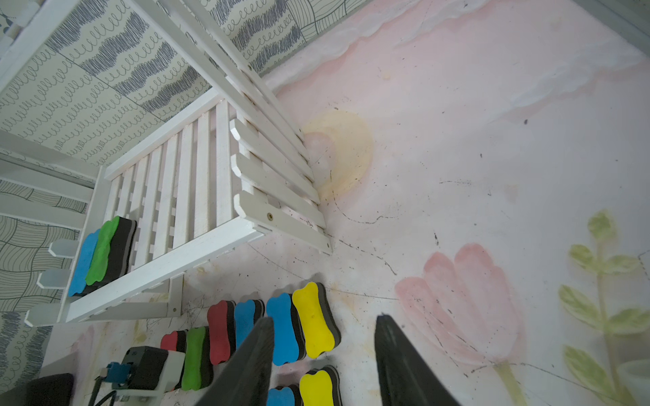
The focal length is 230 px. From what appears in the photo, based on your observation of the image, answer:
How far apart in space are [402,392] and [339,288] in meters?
0.22

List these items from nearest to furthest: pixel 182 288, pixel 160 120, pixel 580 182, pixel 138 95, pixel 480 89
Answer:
1. pixel 580 182
2. pixel 480 89
3. pixel 182 288
4. pixel 138 95
5. pixel 160 120

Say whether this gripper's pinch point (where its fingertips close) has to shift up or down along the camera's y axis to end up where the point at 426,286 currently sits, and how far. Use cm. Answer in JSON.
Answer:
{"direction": "down", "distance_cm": 3.7}

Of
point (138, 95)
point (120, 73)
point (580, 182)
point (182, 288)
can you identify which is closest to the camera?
point (580, 182)

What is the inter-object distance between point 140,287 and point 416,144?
34.9 cm

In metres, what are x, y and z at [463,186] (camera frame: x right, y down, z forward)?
(0.162, -0.013, 0.260)

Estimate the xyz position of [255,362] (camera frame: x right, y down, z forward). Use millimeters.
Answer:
(-21, 48, 72)

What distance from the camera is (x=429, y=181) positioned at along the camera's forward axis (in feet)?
0.91

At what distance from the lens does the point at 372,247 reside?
0.925 feet

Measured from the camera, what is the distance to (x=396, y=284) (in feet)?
0.84

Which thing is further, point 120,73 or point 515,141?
point 120,73

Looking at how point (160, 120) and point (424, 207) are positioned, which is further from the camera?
point (160, 120)

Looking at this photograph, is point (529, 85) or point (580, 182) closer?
point (580, 182)

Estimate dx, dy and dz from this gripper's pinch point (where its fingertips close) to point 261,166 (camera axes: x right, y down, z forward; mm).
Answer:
(-58, -80, 122)

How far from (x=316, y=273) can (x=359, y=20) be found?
43.5cm

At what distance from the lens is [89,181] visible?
352 millimetres

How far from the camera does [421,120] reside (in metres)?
0.31

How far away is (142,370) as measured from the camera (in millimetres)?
207

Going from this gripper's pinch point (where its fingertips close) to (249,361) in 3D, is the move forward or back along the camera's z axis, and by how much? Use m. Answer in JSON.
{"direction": "back", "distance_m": 0.026}

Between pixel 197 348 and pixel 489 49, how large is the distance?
1.812 feet

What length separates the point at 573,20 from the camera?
26.7 centimetres

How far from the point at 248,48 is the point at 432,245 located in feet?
1.68

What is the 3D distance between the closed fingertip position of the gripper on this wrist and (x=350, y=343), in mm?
194

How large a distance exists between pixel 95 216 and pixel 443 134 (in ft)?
1.59

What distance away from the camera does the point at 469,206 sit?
251 mm

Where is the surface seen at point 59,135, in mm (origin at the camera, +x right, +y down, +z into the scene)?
(-662, -147, 573)

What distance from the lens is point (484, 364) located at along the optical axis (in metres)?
0.20
